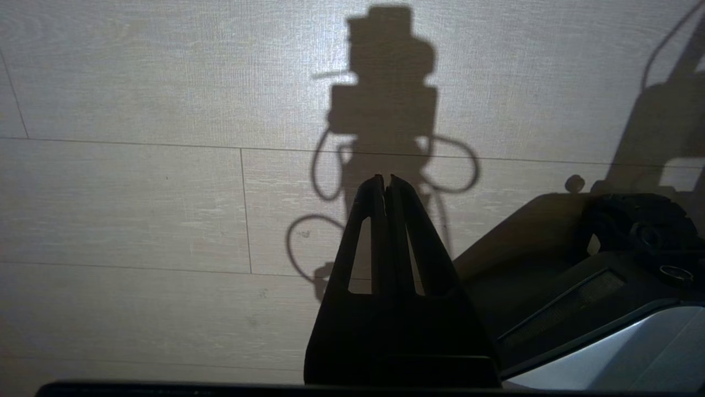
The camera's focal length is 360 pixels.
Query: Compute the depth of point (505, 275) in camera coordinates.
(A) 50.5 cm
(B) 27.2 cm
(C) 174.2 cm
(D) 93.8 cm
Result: (A) 50.5 cm
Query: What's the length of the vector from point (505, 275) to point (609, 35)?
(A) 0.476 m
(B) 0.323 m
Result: (B) 0.323 m
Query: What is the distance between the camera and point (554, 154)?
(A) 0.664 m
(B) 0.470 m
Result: (B) 0.470 m
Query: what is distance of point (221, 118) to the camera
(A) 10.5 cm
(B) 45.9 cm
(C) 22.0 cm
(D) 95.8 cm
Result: (B) 45.9 cm
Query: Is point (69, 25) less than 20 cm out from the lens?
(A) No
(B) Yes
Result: (A) No
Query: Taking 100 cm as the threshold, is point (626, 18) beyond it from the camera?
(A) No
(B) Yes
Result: (A) No
